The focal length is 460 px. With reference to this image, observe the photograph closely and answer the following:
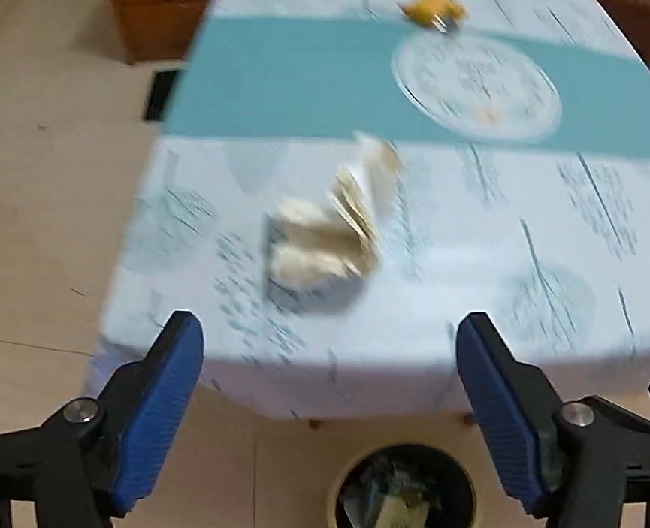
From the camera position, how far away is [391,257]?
366 millimetres

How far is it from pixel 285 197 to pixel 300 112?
0.361 ft

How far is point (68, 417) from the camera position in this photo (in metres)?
0.080

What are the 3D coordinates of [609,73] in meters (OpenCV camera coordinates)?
(0.405, -0.254, 0.521)

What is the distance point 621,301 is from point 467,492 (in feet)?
1.514

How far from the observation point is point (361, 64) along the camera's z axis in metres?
0.490

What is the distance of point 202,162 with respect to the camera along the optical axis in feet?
1.338

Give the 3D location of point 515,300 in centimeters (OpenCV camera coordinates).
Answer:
(15.2, 3.3, 35.0)

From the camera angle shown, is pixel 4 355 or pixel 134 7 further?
pixel 134 7

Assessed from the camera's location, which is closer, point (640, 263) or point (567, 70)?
point (640, 263)

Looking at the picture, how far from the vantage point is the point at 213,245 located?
0.366 meters

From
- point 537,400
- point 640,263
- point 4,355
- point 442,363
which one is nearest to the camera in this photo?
point 537,400

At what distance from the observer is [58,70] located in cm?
149.2

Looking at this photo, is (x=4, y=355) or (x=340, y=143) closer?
(x=340, y=143)

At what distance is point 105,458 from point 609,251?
429 millimetres

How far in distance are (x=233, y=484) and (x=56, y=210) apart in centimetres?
88.6

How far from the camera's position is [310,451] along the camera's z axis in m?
0.898

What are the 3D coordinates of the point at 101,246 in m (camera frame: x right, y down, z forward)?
(-0.585, -0.032, 1.114)

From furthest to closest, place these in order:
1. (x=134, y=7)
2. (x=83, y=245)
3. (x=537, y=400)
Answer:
(x=134, y=7) > (x=83, y=245) > (x=537, y=400)

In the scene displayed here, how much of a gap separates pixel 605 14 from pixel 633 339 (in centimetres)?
62.5

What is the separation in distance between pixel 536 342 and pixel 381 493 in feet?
1.684

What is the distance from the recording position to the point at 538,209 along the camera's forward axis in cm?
39.5

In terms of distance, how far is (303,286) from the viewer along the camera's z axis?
0.346 m
